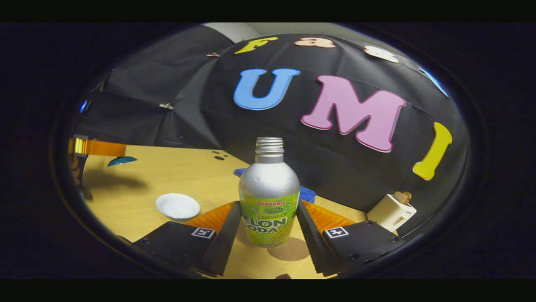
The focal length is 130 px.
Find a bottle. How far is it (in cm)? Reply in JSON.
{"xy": [268, 197], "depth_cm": 10.4}
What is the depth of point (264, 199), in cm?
10.4
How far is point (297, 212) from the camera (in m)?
0.13
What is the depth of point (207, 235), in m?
0.07
